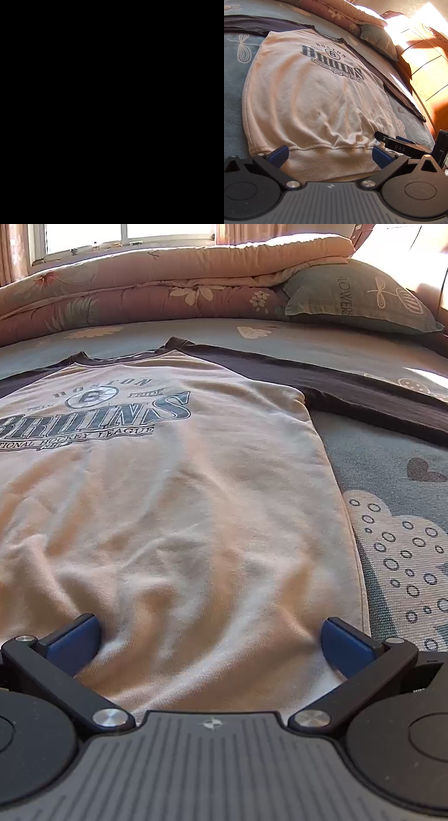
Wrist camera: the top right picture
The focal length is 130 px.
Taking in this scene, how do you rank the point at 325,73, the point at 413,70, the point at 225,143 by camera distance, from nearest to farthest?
the point at 225,143, the point at 325,73, the point at 413,70

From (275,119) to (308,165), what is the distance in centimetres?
7.8

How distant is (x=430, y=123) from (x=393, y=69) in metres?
0.558

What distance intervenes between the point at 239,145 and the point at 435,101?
3.418ft

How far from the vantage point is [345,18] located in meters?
0.840

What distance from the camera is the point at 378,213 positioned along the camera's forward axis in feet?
0.129

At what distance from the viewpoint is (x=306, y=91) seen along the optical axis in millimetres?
238

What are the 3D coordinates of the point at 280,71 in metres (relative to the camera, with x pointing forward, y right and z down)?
(0.224, -0.106, -0.079)

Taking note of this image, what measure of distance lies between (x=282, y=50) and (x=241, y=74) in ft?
0.430

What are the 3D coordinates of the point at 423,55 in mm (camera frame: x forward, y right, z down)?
(855, 776, -501)

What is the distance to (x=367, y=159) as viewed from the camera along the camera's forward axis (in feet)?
0.734

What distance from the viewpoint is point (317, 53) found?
357 millimetres

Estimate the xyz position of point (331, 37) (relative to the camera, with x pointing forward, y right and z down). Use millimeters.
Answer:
(532, -17, -350)

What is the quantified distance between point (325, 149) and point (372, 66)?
547 millimetres

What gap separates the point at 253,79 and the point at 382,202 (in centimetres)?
22.3

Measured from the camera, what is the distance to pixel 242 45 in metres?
0.203

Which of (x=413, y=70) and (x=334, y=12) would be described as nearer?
(x=334, y=12)

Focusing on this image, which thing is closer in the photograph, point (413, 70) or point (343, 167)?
point (343, 167)

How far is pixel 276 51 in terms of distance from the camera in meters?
0.253

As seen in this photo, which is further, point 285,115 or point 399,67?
point 399,67

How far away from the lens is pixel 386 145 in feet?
0.788

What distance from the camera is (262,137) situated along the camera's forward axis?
0.455 feet

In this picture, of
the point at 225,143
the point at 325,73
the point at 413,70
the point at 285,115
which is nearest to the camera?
the point at 225,143
